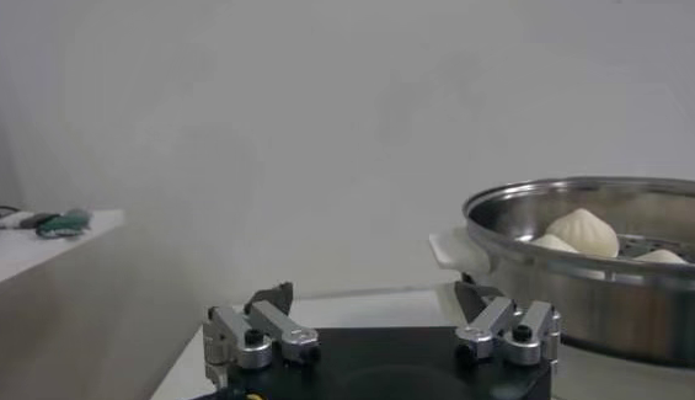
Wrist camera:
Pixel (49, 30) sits 635 mm from the camera.
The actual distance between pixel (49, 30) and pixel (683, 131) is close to 1052 mm.
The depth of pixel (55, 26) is 634 mm.
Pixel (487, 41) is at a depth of 634 mm.
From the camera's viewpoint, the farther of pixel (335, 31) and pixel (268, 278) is pixel (268, 278).
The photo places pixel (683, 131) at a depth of 668 mm.
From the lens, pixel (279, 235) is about 720 mm away.
